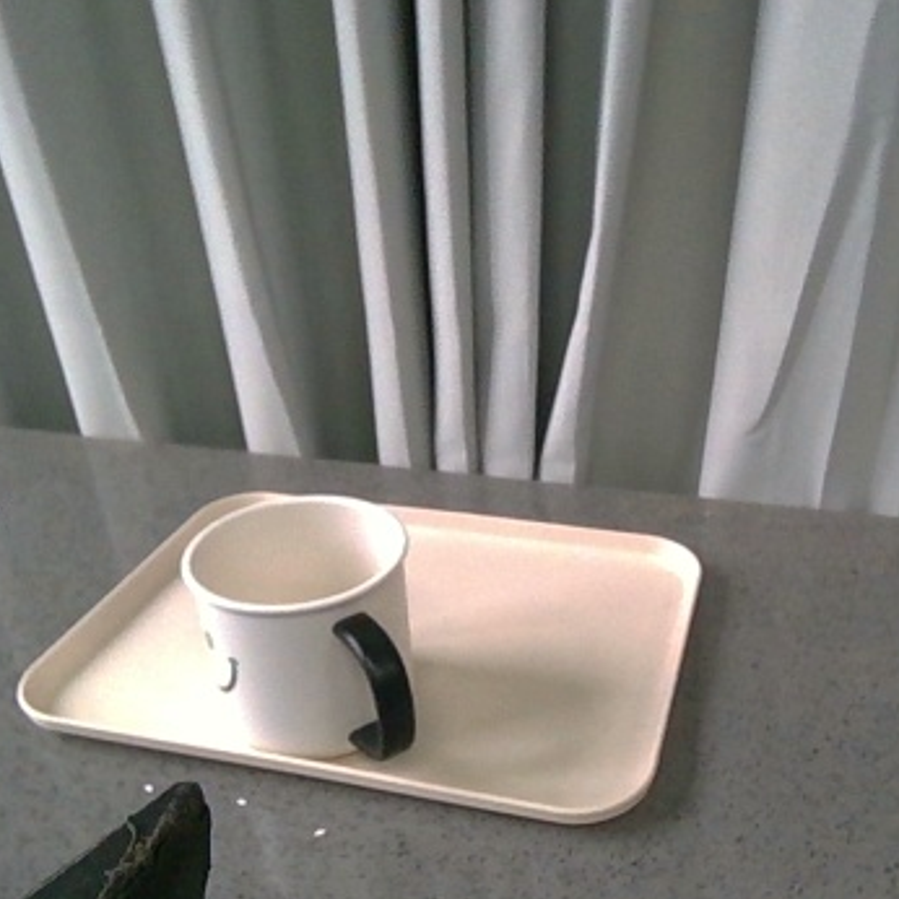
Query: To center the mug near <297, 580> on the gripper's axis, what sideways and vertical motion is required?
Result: left: 131 mm, down: 174 mm
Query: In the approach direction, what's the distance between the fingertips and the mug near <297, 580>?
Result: around 352 mm
